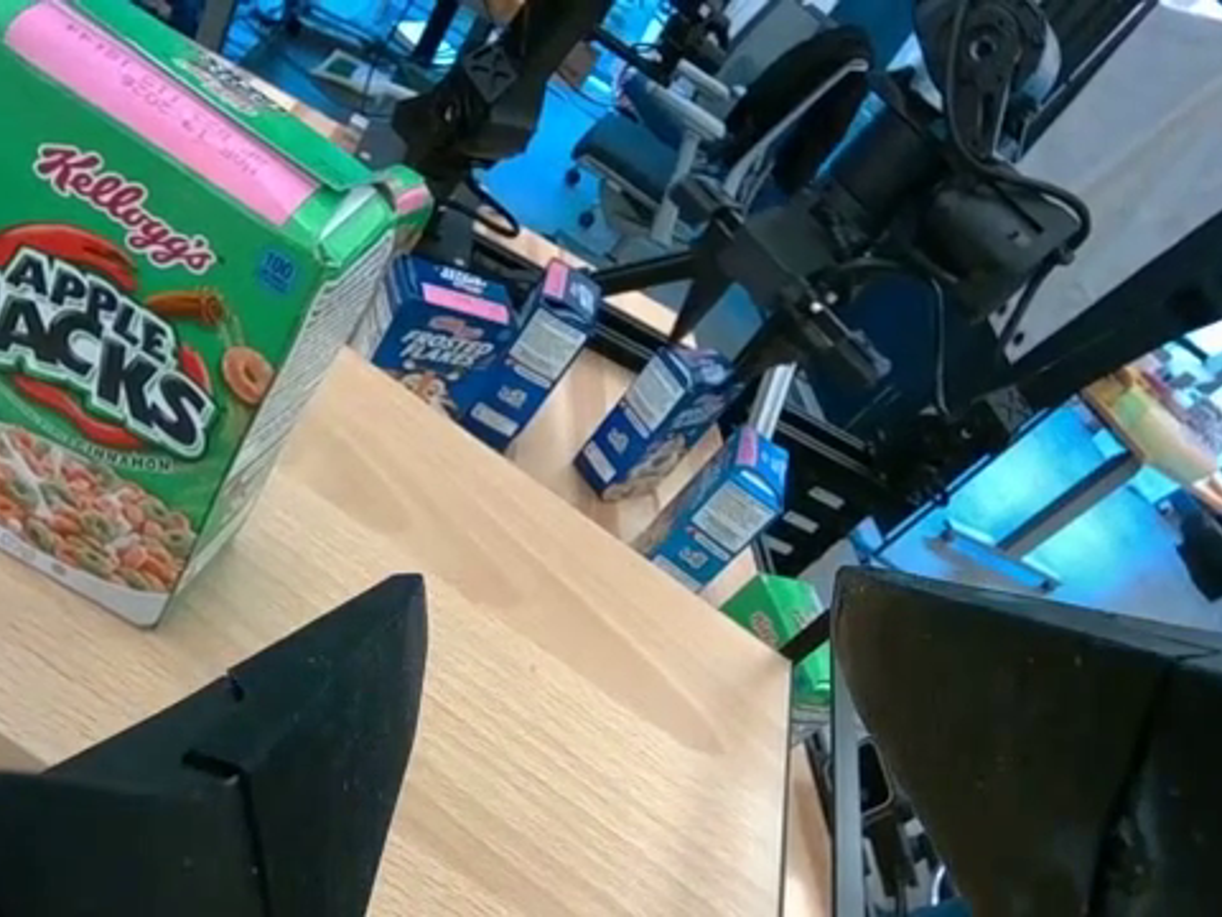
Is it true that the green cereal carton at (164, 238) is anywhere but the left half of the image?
no
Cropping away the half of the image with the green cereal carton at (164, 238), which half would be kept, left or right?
right
